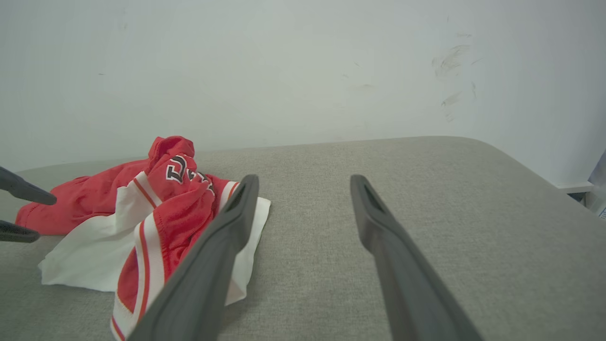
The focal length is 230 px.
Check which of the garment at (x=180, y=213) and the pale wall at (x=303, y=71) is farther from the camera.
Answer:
pale wall
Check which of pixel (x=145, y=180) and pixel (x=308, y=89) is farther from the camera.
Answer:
pixel (x=308, y=89)
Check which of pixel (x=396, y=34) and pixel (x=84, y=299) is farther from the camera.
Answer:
pixel (x=396, y=34)
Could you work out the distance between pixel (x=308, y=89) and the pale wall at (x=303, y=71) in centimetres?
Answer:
4
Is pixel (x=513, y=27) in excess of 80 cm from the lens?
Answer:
no
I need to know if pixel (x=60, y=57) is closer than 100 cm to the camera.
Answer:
yes
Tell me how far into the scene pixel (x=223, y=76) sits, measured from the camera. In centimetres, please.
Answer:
55
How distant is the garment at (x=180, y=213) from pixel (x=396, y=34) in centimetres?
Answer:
55
